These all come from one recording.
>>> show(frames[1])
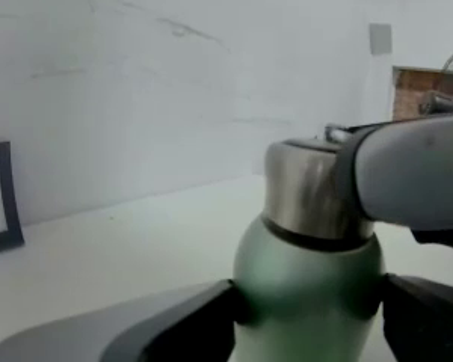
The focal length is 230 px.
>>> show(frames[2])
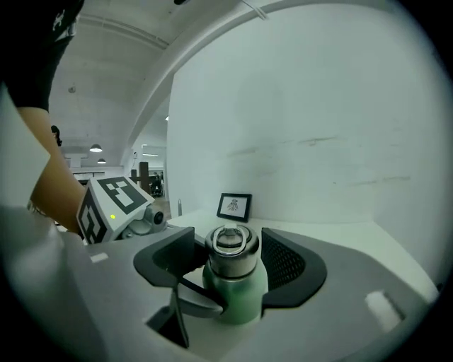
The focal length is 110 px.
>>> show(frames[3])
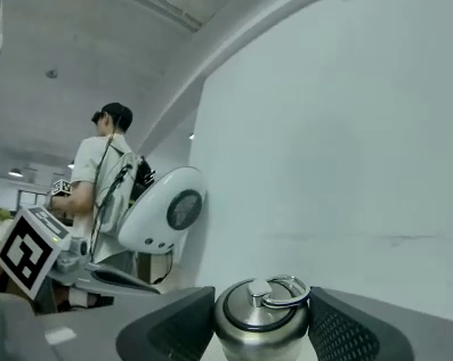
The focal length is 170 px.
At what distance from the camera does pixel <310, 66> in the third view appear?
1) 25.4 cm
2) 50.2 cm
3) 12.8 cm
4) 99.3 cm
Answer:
2
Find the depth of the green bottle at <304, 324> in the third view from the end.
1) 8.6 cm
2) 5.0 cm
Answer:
1
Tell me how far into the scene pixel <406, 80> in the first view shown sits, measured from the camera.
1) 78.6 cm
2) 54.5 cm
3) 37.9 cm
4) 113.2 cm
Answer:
4
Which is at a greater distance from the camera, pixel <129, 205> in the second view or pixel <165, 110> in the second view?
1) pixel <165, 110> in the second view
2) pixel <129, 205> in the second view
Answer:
1
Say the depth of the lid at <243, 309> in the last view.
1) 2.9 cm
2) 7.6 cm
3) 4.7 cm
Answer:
2
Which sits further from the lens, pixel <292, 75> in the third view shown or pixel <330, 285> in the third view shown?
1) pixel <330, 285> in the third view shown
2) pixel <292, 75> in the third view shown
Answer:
2
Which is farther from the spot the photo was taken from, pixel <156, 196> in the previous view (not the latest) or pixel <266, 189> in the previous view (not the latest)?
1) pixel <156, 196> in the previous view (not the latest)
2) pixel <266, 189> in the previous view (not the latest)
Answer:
1
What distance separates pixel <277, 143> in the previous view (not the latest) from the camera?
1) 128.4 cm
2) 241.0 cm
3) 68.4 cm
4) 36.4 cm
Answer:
4
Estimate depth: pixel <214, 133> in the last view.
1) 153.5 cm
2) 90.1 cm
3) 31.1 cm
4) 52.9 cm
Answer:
2
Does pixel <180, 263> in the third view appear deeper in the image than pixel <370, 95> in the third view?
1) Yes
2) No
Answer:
1
